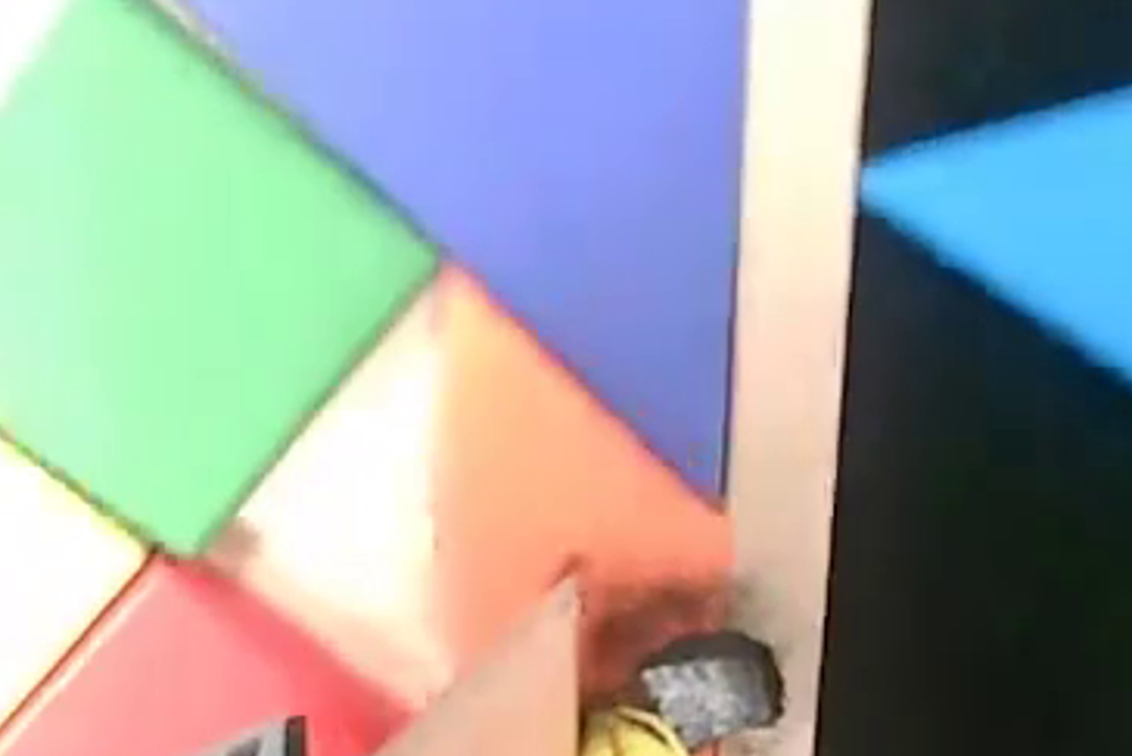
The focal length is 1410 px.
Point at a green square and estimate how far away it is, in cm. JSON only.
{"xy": [144, 253], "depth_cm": 11.9}
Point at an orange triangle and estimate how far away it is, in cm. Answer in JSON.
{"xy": [545, 490], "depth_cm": 12.6}
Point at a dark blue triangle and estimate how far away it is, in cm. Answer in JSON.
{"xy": [533, 147], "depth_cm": 11.2}
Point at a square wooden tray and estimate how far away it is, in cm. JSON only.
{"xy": [807, 287], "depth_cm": 11.8}
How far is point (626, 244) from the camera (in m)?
0.12
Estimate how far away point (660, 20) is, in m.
0.11
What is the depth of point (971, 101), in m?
0.12
